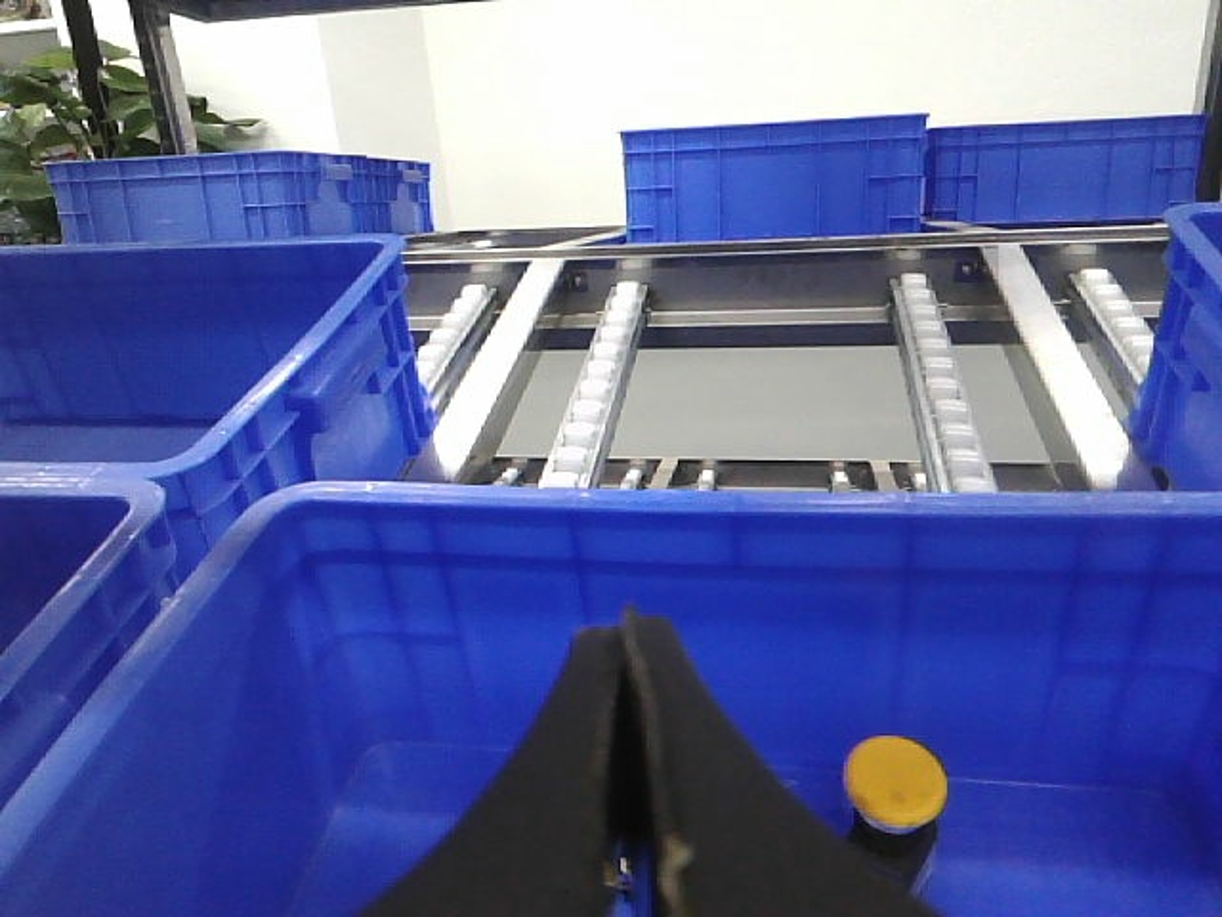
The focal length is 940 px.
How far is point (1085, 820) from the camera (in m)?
0.429
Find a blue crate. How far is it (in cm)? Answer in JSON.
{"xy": [846, 176], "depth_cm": 137.5}
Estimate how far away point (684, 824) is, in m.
0.072
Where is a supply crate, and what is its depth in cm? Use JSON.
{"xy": [226, 373], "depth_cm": 79.8}
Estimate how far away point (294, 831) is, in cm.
43.6
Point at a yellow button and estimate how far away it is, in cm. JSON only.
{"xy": [892, 774], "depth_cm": 36.9}
